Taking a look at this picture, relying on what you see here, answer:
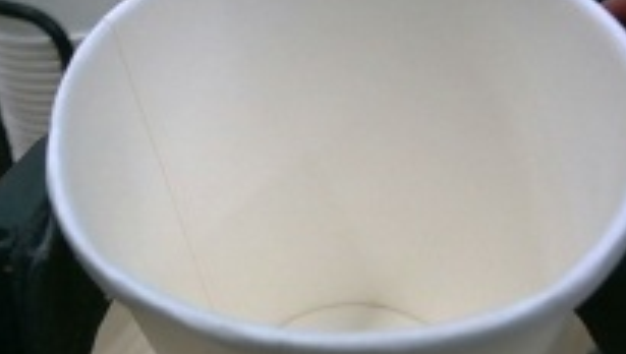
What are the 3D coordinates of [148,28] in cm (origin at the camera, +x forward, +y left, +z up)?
(8.5, 2.2, 1.9)

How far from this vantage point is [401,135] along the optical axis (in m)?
0.11

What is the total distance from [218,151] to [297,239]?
0.03m

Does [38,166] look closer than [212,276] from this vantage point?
Yes

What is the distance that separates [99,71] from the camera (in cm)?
8.0

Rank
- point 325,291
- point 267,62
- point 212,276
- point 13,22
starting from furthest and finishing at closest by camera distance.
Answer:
point 13,22, point 325,291, point 212,276, point 267,62

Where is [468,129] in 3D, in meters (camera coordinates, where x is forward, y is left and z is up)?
(0.097, -0.022, 0.007)

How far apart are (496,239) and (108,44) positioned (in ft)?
0.20

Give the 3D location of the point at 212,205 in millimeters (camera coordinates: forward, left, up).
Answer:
(108, 16, -5)

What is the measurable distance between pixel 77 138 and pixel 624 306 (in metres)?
0.07

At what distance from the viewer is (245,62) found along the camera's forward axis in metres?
0.10

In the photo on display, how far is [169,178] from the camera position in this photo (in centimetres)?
9.6

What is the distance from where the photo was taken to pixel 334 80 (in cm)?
10.1

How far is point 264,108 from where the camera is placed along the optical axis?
0.10m

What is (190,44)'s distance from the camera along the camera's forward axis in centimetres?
9.0

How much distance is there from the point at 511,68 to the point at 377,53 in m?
0.02

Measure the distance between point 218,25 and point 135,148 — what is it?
21 mm

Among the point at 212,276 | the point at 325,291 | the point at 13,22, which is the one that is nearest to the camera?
the point at 212,276

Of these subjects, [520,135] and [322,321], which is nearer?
[520,135]

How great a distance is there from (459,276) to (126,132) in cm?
6.5

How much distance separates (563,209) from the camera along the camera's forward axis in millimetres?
85

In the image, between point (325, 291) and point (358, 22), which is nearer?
point (358, 22)

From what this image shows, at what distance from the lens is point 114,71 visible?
0.08 metres
